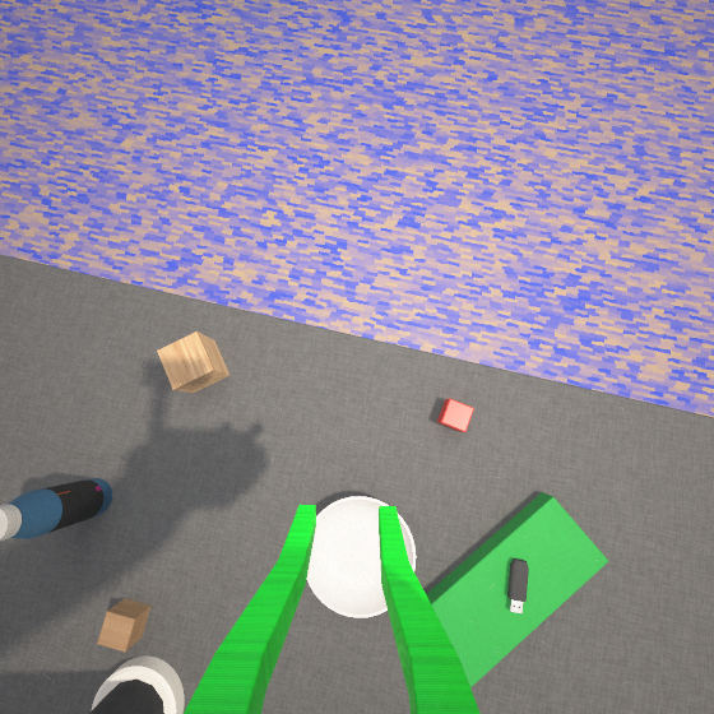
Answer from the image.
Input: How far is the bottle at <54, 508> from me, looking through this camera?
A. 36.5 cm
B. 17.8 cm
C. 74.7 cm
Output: A.
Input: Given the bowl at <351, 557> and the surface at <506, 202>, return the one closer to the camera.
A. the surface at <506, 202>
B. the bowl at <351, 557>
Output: B.
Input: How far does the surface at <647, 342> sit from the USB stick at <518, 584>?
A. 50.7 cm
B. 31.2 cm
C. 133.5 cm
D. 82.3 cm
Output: C.
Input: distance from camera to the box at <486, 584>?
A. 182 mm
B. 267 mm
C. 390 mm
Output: C.
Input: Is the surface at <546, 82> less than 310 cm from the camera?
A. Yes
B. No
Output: A.
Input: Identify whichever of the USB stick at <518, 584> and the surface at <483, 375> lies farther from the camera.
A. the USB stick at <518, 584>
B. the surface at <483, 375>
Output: B.
